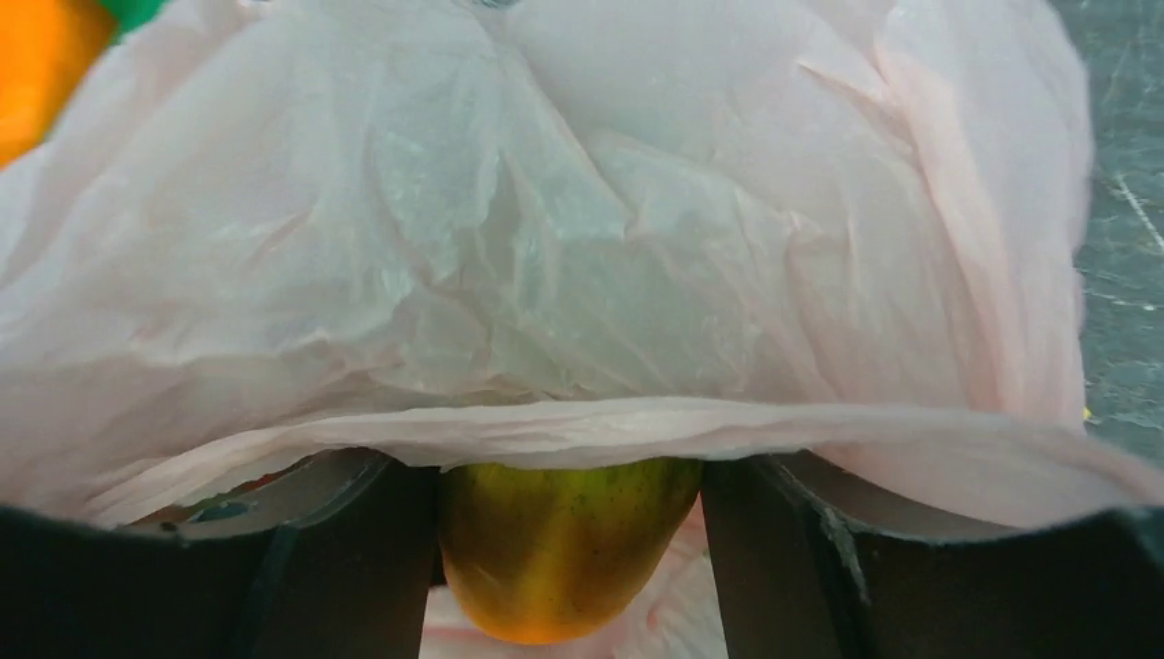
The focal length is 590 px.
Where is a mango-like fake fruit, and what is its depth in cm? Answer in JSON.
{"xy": [555, 534], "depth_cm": 10.8}
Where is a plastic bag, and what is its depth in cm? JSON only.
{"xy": [546, 232], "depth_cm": 15.6}
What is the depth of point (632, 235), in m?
0.161
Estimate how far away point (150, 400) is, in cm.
13.8
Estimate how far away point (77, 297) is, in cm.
14.2
